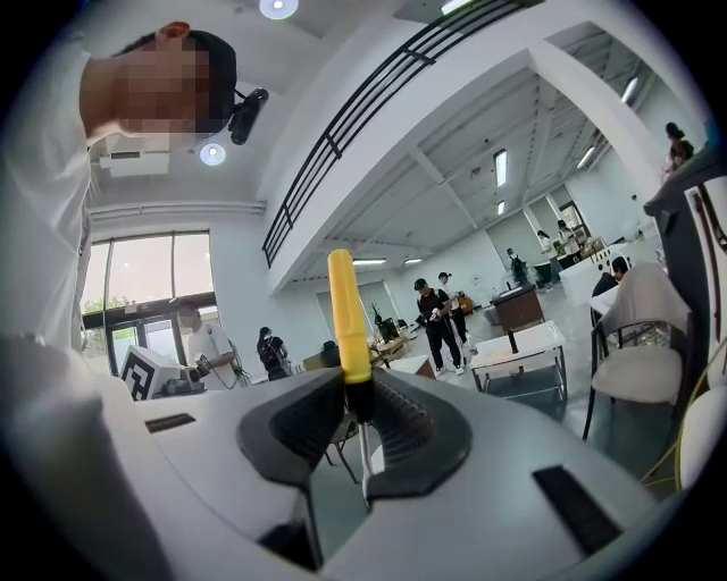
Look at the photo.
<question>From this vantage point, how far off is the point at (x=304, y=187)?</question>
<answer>94.2 in</answer>
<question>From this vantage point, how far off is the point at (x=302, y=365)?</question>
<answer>139.6 in</answer>
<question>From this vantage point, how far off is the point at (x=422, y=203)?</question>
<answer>107.6 in</answer>
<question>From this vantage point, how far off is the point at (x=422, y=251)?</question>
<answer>200.0 in</answer>
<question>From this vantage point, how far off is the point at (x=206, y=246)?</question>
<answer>118.0 in</answer>
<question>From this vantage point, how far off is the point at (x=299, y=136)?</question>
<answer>91.3 in</answer>
